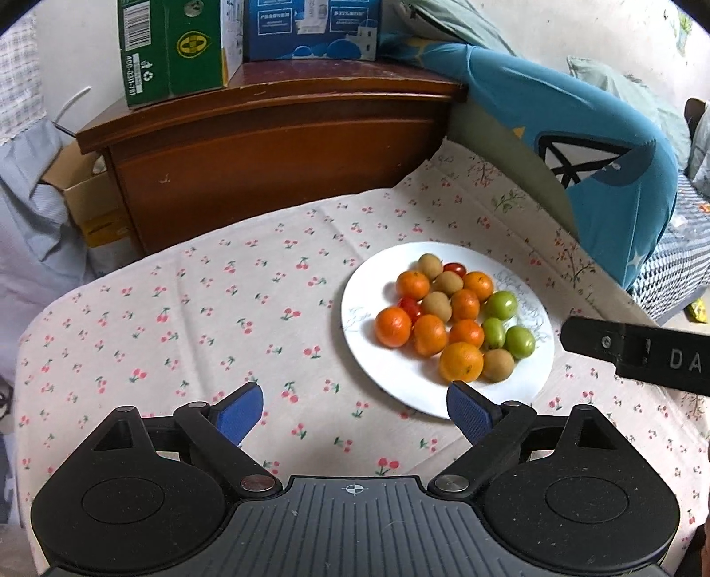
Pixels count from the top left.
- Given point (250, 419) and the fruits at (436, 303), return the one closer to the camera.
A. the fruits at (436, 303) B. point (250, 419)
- B.
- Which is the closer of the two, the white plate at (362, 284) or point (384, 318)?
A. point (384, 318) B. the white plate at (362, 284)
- A.
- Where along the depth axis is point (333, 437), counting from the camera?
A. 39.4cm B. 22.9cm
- B.
